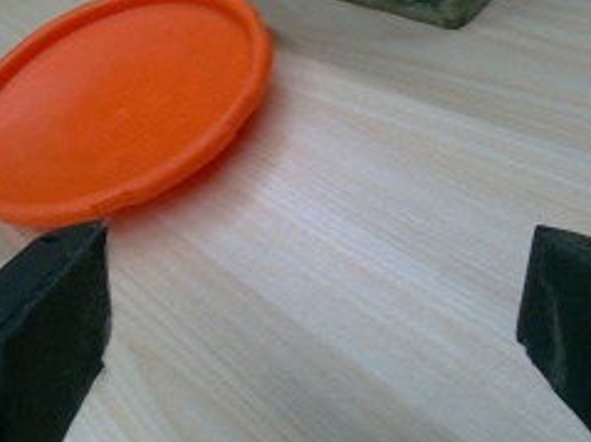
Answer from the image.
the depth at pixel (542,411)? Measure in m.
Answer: 0.139
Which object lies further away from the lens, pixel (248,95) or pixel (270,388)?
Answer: pixel (248,95)
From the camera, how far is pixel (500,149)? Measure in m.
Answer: 0.191
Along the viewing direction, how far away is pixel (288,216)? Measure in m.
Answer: 0.193
